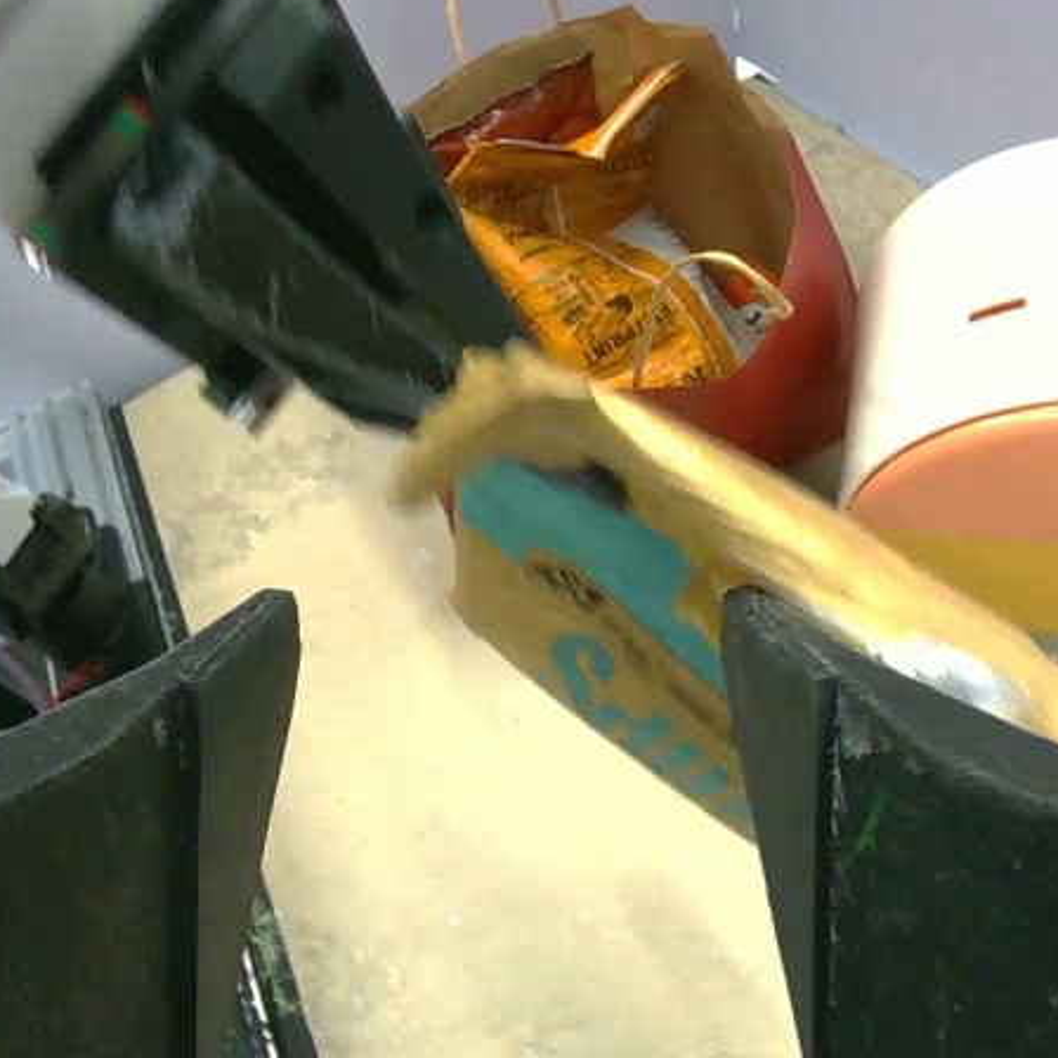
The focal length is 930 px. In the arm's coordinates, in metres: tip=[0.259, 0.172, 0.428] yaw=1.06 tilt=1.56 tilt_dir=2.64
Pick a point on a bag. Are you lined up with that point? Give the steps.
Bag: at (598, 596)
Going straight down, the gripper lands at: (713, 1025)
Gap right in the picture ≈ 0.001 m
Gap up in the picture ≈ 0.062 m
Picture right, in the arm's axes = (cos(yaw), sin(yaw)) = (cos(1.06), sin(1.06)) = (0.489, 0.872)
Picture up, in the arm's axes = (-sin(yaw), cos(yaw)) = (-0.872, 0.489)
Move = gap right * picture right + gap up * picture up = 0.001 * (0.489, 0.872) + 0.062 * (-0.872, 0.489) = (-0.054, 0.031) m
Goal = tip + move = (0.259, 0.172) + (-0.054, 0.031) = (0.205, 0.203) m
Length of the move = sqrt((-0.054)^2 + 0.031^2) = 0.062 m
Lined up (within 0.02 m)? 0.062 >= 0.02, so no
